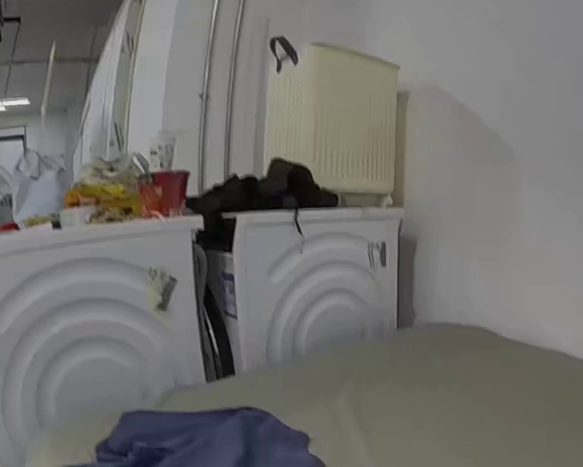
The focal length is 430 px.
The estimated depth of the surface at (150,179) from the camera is 100 cm.
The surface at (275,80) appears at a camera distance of 135 cm.
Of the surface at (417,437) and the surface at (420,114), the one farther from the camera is the surface at (420,114).
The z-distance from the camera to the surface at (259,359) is 107 cm.
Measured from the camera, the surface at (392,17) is 155 cm away.
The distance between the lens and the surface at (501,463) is 46 cm.
